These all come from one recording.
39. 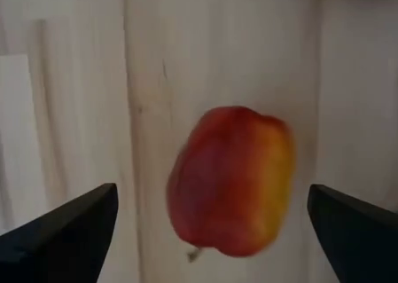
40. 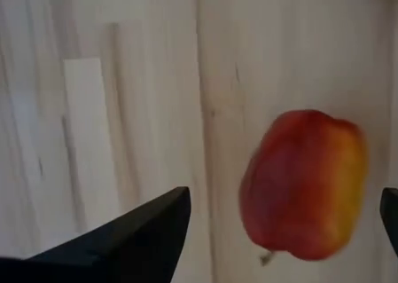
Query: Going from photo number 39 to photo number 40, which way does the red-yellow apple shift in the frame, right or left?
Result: right
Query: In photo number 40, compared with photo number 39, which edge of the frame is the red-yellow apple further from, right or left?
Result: left
